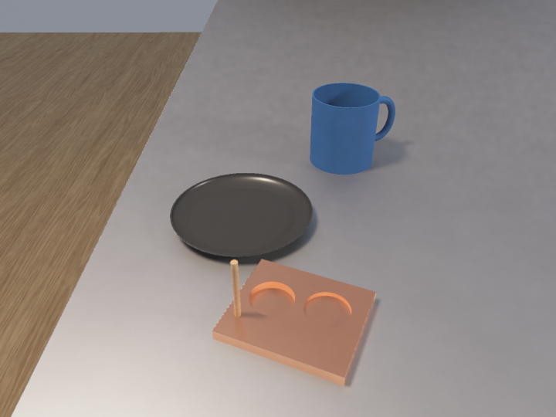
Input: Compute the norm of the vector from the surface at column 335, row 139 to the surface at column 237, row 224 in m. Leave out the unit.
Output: 0.168
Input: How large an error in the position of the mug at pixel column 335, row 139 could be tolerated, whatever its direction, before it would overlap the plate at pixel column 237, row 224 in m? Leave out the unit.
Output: 0.067
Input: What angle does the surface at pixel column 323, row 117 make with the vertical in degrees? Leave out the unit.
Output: 0
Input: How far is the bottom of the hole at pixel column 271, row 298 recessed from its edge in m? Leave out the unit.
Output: 0.008
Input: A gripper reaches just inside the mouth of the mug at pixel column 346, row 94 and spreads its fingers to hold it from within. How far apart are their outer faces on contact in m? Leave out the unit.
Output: 0.081
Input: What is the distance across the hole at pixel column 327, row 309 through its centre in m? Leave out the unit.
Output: 0.041
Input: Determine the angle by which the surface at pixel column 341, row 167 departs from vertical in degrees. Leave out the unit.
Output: 0
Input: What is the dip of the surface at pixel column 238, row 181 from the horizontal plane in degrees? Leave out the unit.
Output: 24
